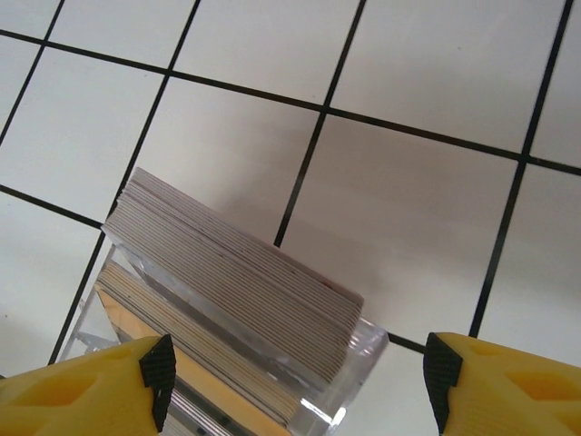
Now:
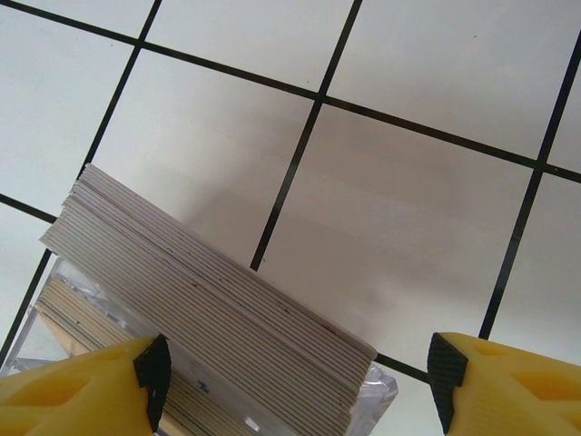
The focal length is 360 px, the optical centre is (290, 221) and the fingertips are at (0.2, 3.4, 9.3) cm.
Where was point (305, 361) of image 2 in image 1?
[307, 309]
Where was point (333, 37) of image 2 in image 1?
[335, 55]
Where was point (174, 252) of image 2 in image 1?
[205, 231]
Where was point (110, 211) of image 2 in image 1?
[155, 202]
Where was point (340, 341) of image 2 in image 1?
[336, 294]
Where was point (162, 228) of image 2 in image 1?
[196, 214]
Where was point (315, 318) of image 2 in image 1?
[315, 276]
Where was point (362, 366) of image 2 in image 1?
[354, 313]
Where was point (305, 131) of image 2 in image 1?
[312, 141]
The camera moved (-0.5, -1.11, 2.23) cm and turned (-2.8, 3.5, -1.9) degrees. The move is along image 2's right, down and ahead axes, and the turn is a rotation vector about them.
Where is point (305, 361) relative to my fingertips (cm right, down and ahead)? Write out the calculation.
Same point in image 1: (307, 309)
Lens distortion: small
With the camera's turn undone = (307, 309) rotated by (2.8, -3.5, 1.9) degrees = (282, 291)
Disparity in y = 291 − 361 = -70 px
Pixels from centre = 291 − 221 = 70 px
Depth = (focal length × move down − pixels from centre × move ahead) ÷ disparity = (360 × (-1.11) − 70 × 2.23) ÷ (-70) = (-399.6 − 156.1) ÷ (-70) = -555.7 ÷ (-70) = 7.9 cm
Right of the camera = (x − centre x) × depth ÷ focal length = (305 − 290) × 7.9 ÷ 360 = 0.3 cm
Down from the camera = (y − centre y) × depth ÷ focal length = (361 − 221) × 7.9 ÷ 360 = 3.1 cm
From the fingertips = (right, down, depth) − fingertips = (0.3, 3.1, 7.9) − (0.2, 3.4, 9.3) = (0.1, -0.3, -1.4) cm
If I closed now, would that point be between the fingertips? yes
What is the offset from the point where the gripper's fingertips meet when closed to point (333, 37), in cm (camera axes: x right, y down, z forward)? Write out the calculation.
Same point in image 1: (335, 55)
Lens distortion: small
With the camera's turn undone = (335, 55) rotated by (2.8, -3.5, 1.9) degrees = (319, 36)
Disparity in x = 319 − 333 = -14 px
Pixels from centre = 319 − 290 = 29 px
Depth = (focal length × move right − pixels from centre × move ahead) ÷ disparity = (360 × (-0.5) − 29 × 2.23) ÷ (-14) = (-180 − 64.67) ÷ (-14) = -244.67 ÷ (-14) = 17.5 cm
Right of the camera = (x − centre x) × depth ÷ focal length = (333 − 290) × 17.5 ÷ 360 = 2.1 cm
Down from the camera = (y − centre y) × depth ÷ focal length = (37 − 221) × 17.5 ÷ 360 = -8.9 cm
From the fingertips = (right, down, depth) − fingertips = (2.1, -8.9, 17.5) − (0.2, 3.4, 9.3) = (1.9, -12.3, 8.2) cm
If I closed now, would that point be between the fingertips? no
